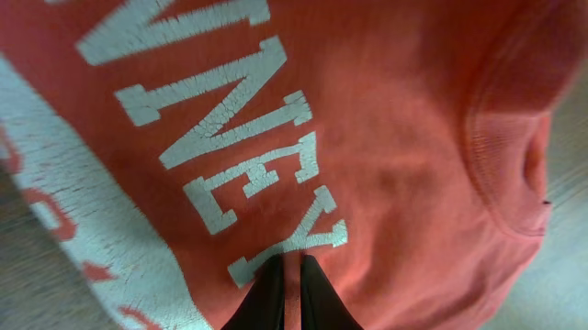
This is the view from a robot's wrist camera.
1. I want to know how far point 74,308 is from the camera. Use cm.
The depth of point 74,308 is 11 cm.
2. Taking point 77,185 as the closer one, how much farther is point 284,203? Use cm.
The range offset of point 284,203 beyond point 77,185 is 2 cm.
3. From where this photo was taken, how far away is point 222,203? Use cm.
The distance from the camera to point 222,203 is 9 cm.
